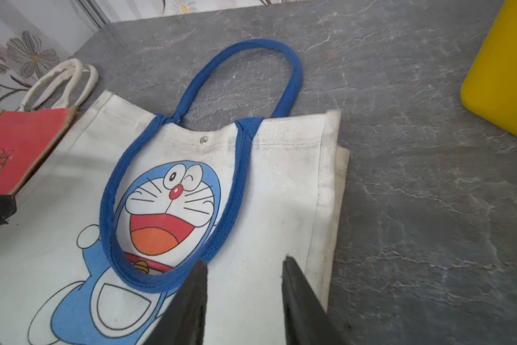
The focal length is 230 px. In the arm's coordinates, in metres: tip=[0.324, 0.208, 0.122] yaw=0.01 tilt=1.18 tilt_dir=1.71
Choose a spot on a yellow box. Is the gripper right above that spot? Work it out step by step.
Yellow box: pixel (513, 83)
Spot straight below the gripper: (286, 309)
Error right in the image ≈ 0.198 m
Error up in the image ≈ 0.127 m
Image right, in the arm's axes = (cos(yaw), sin(yaw)) = (cos(0.01), sin(0.01)) = (1.000, 0.010)
Image up, in the arm's axes = (-sin(yaw), cos(yaw)) = (-0.010, 1.000)
Move = error right · image right + error up · image up = 0.198 · (1.000, 0.010) + 0.127 · (-0.010, 1.000) = (0.197, 0.129) m
Target = tip + move = (0.324, 0.208) + (0.197, 0.129) = (0.521, 0.337) m
Length of the move = √(0.197² + 0.129²) = 0.235 m
Lined up (within 0.02 m)? 0.235 ≥ 0.02, so no
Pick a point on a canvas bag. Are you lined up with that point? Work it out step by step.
Canvas bag: pixel (33, 291)
Spot straight below the gripper: (286, 309)
Error right in the image ≈ -0.235 m
Error up in the image ≈ 0.015 m
Image right, in the arm's axes = (cos(yaw), sin(yaw)) = (cos(0.01), sin(0.01)) = (1.000, 0.010)
Image up, in the arm's axes = (-sin(yaw), cos(yaw)) = (-0.010, 1.000)
Move = error right · image right + error up · image up = -0.235 · (1.000, 0.010) + 0.015 · (-0.010, 1.000) = (-0.235, 0.013) m
Target = tip + move = (0.324, 0.208) + (-0.235, 0.013) = (0.089, 0.221) m
Length of the move = √((-0.235)² + 0.013²) = 0.235 m
Lined up (within 0.02 m)? 0.235 ≥ 0.02, so no
